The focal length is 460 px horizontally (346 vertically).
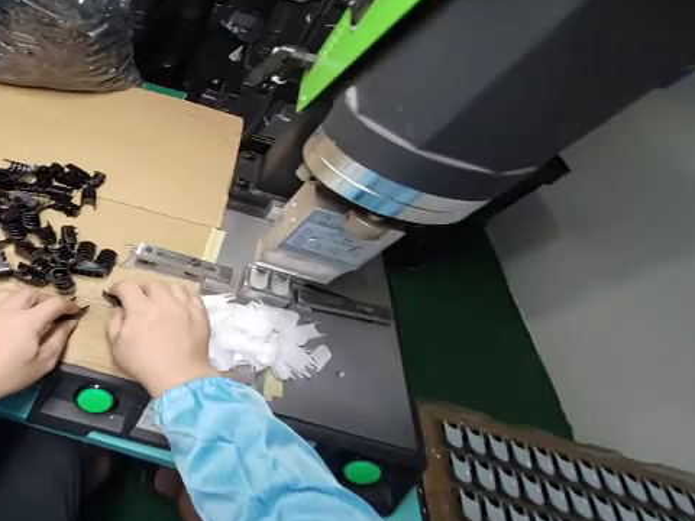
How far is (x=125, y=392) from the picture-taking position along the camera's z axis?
466mm

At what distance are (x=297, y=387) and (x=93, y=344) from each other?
0.236m

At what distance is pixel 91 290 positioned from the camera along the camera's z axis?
1.512 feet

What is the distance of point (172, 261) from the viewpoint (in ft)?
1.801

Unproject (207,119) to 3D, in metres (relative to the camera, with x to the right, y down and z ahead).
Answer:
(-0.263, -0.382, 0.889)

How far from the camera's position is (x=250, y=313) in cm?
55.7

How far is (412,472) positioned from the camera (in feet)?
2.011

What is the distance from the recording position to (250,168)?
31.10 inches

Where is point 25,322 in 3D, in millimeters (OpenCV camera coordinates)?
(-260, 76, 334)

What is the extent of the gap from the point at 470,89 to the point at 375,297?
1.681 ft

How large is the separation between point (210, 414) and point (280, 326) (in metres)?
0.219

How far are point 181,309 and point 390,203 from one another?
0.733 ft

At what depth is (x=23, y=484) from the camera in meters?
0.424

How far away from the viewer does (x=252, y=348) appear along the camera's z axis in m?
0.530

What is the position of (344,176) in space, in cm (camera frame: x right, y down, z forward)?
(-0.2, -8.5, 37.8)

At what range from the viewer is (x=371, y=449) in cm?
56.9
